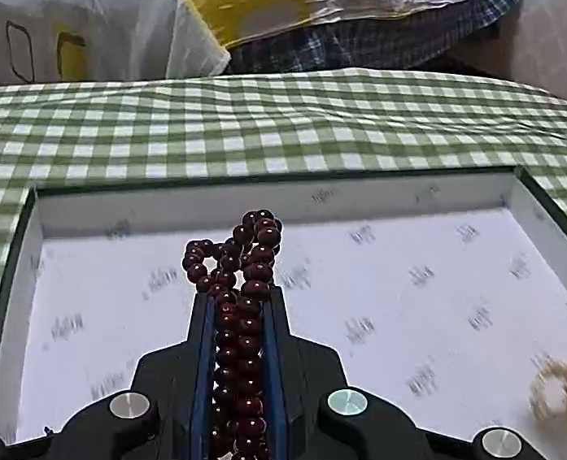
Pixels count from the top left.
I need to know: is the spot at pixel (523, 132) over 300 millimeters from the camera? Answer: Yes.
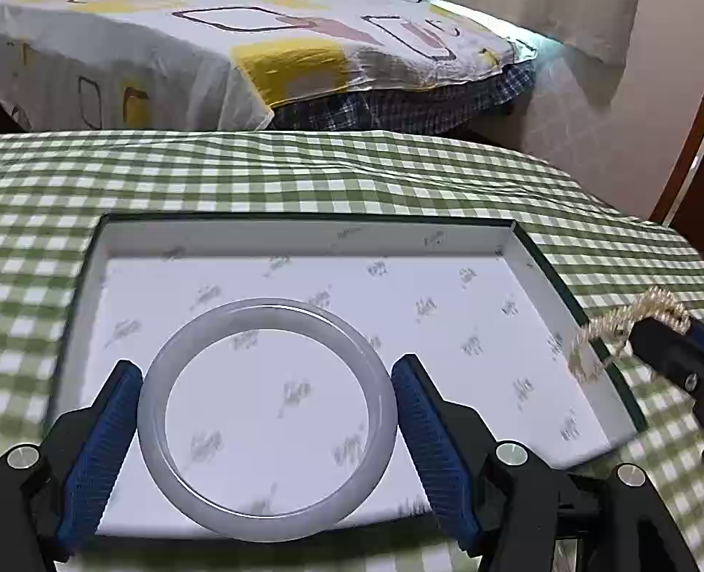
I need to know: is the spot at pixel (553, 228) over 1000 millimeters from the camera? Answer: No.
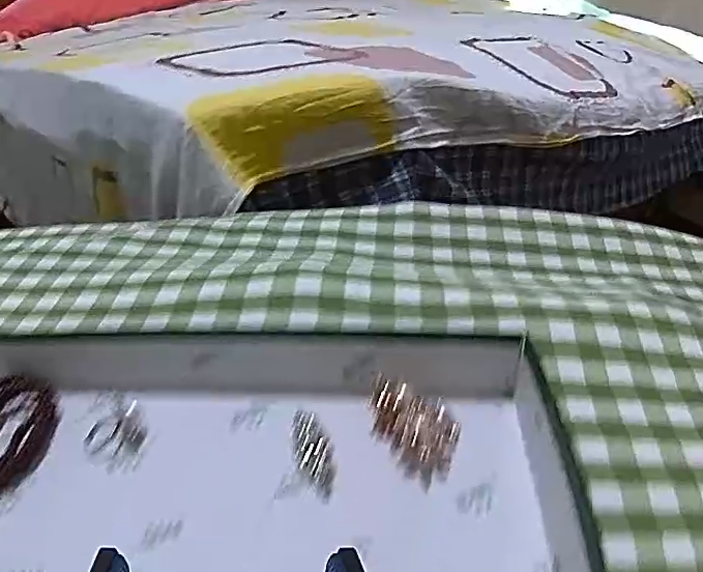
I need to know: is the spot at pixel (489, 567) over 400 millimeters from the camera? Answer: No.
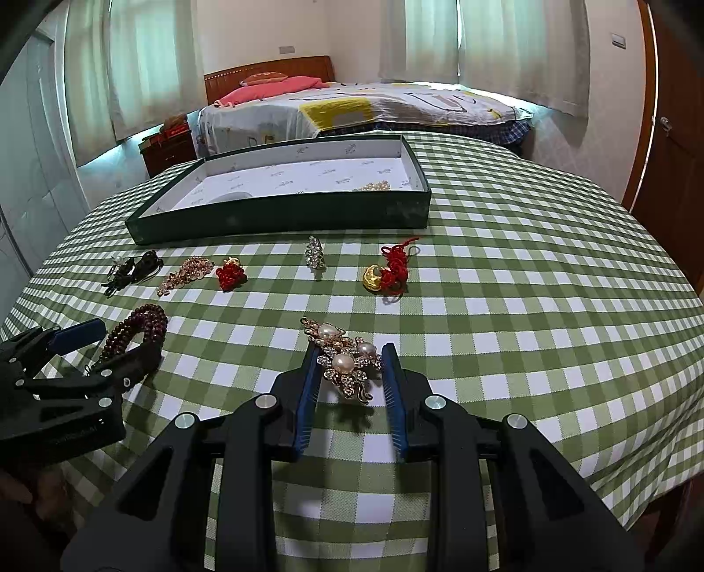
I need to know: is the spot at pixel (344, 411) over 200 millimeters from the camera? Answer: No.
